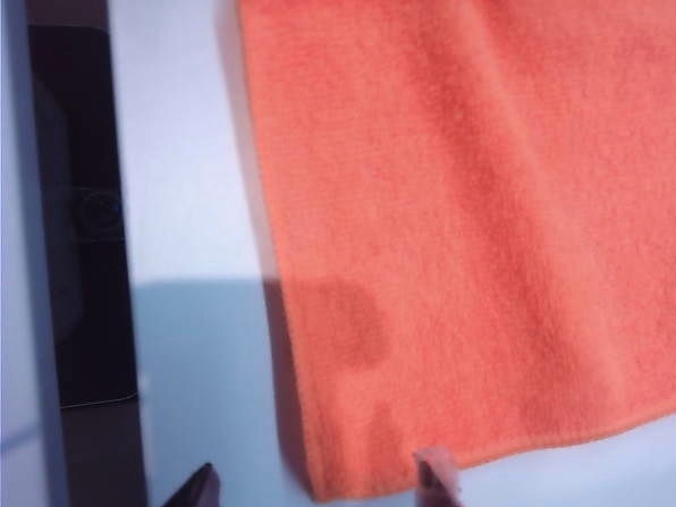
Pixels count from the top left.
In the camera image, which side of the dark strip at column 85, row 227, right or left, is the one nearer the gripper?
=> Right.
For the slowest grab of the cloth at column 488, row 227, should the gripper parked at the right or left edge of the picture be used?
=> Left.
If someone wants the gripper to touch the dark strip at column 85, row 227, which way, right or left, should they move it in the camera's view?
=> Left.
